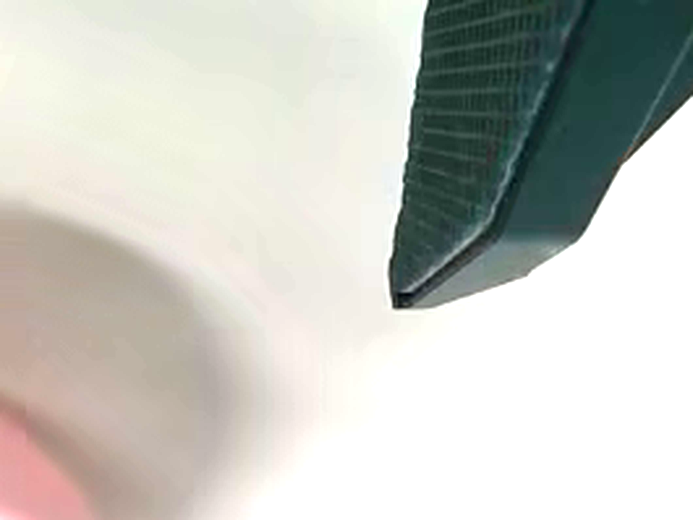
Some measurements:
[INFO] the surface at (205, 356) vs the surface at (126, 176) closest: The surface at (126, 176).
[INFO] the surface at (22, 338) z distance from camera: 0.200 m.
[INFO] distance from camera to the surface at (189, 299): 0.206 m.
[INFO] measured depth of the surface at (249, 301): 0.210 m.
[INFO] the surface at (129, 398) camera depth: 0.217 m.
